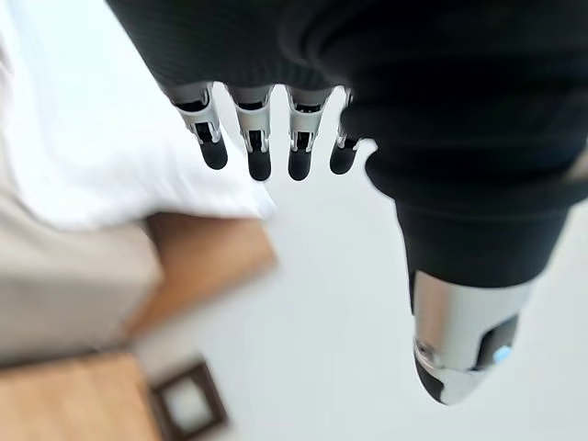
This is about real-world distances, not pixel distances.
the point at (326, 402)–the point at (349, 279) distance ... 25.9 centimetres.
camera depth of the point at (88, 197) ... 41.2 centimetres.
estimated depth of the point at (212, 304) ... 68.3 centimetres.
depth at the point at (409, 315) ... 62.3 centimetres.
